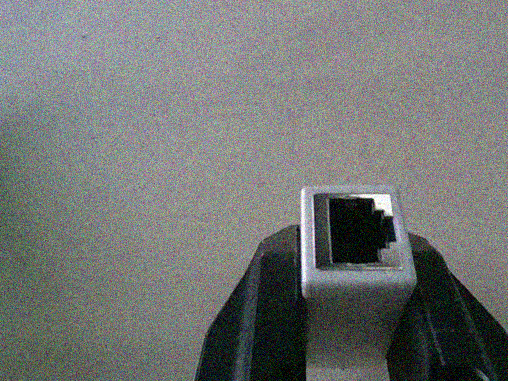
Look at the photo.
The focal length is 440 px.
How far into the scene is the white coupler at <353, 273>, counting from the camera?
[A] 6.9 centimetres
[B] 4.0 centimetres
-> A
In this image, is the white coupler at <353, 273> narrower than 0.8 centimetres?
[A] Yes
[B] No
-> B
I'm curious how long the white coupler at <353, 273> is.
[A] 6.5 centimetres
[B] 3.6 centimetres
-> B
